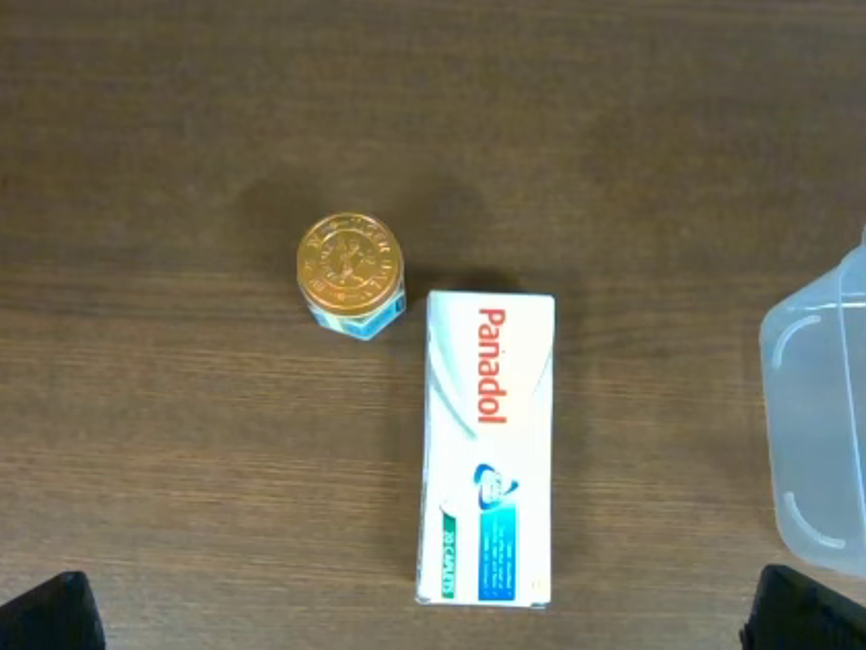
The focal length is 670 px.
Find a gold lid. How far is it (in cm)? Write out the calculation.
Location: (349, 254)
Opposite edges: (297, 264), (401, 264)
Apparent size = 401 - 297 = 104 px
Real size ≈ 3.8 cm
Depth = focal length · real size / apparent size = 670 · 3.8 / 104 = 24.5 cm
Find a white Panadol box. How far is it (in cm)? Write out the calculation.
Location: (485, 512)
Opposite edges: (483, 603), (493, 293)
Apparent size = √((493 - 483)² + (603 - 293)²) = 310 px
Real size ≈ 11.9 cm
Depth = focal length · real size / apparent size = 670 · 11.9 / 310 = 25.7 cm
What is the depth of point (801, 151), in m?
0.315
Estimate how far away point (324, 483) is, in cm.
28.4
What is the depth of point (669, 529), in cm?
28.3
